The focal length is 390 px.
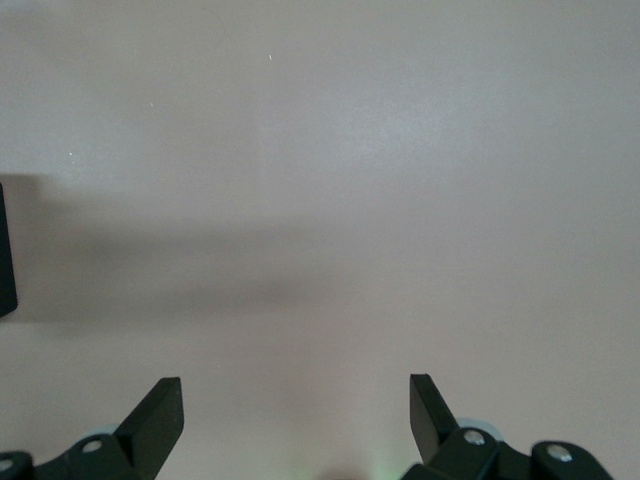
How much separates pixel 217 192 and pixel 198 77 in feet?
0.582

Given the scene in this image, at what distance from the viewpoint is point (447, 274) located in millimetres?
636

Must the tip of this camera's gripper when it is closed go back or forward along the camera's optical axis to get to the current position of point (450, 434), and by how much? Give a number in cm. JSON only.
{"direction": "back", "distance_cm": 5.2}

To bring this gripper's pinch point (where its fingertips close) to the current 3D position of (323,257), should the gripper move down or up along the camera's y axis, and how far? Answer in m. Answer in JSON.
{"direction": "up", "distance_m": 0.034}

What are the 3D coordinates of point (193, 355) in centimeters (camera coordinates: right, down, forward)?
(-22.7, 20.1, 68.0)

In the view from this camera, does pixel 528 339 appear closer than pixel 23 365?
Yes

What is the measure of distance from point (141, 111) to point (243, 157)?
0.175 m

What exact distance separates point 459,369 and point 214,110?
0.591 m

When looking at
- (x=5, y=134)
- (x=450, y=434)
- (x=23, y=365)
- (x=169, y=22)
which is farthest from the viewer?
(x=23, y=365)

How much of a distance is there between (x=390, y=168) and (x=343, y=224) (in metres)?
0.115

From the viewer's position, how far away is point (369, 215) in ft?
2.040

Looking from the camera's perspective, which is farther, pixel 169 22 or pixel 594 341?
pixel 594 341

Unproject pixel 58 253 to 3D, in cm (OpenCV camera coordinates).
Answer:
(-45.0, 2.0, 65.3)

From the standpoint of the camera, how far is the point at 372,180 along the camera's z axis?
61.1 cm

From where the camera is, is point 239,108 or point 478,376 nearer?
point 239,108

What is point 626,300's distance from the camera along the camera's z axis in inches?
24.90

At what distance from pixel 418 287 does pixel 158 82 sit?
0.526m

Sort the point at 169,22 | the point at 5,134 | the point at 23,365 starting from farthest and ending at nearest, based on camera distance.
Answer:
1. the point at 23,365
2. the point at 5,134
3. the point at 169,22

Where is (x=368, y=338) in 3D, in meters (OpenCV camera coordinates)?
(0.079, 0.166, 0.662)

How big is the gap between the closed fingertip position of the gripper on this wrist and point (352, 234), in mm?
474

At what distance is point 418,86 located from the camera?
22.93 inches

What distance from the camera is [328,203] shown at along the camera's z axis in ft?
2.036

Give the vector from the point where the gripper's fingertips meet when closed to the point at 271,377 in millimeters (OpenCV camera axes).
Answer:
(-79, 181, 519)

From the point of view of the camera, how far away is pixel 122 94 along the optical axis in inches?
23.60

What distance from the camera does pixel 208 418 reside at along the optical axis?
2.305ft

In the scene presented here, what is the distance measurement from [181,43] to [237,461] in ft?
2.384

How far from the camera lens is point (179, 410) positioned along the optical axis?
0.149 metres
